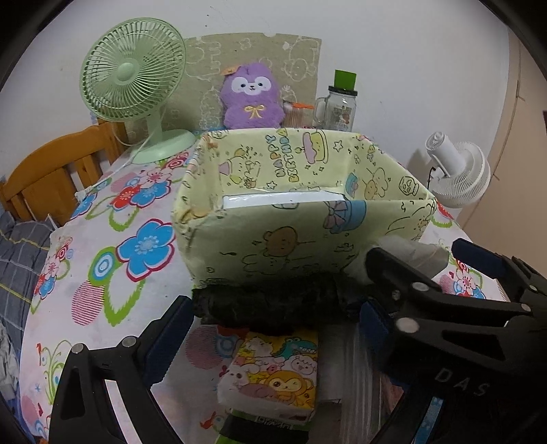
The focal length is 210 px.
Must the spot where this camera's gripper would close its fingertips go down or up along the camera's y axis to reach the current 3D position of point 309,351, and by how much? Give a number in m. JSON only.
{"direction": "down", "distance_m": 0.035}

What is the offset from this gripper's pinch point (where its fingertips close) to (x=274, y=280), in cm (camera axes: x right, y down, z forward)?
(-0.1, -0.4, 2.0)

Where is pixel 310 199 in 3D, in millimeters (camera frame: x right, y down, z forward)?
(45, -51, 269)

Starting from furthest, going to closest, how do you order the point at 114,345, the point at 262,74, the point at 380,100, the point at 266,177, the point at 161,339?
the point at 380,100
the point at 262,74
the point at 266,177
the point at 114,345
the point at 161,339

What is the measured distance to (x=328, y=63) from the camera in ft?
1.38

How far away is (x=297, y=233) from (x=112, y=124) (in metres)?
0.61

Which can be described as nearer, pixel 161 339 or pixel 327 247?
pixel 161 339

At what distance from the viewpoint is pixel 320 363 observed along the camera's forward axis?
12.9 cm

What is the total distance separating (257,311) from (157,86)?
0.39 metres

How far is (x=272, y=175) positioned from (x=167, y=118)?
45.3 cm

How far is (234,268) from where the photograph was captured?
130 millimetres

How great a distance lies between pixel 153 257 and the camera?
0.676ft

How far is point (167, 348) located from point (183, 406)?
9.2 cm

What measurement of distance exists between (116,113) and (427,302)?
0.48 metres

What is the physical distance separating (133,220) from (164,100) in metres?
0.24

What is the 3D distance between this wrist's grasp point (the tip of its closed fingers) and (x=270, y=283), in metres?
0.02

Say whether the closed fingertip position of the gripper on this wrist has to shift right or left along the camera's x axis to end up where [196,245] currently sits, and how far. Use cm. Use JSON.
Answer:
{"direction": "left", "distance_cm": 4.4}

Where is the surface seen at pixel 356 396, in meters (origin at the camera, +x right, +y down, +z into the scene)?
(0.055, 0.109, 0.106)

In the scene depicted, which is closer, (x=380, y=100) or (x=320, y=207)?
(x=320, y=207)

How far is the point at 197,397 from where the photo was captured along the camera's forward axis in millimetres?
117

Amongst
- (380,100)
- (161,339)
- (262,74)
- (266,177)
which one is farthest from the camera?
(380,100)

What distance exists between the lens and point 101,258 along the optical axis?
19.8cm

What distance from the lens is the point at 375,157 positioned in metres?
0.20

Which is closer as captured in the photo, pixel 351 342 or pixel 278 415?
pixel 278 415

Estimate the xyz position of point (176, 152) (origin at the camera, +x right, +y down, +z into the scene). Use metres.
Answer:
(-0.218, -0.188, 0.398)

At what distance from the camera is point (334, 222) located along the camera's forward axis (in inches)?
4.69

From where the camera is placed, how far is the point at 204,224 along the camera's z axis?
104 millimetres
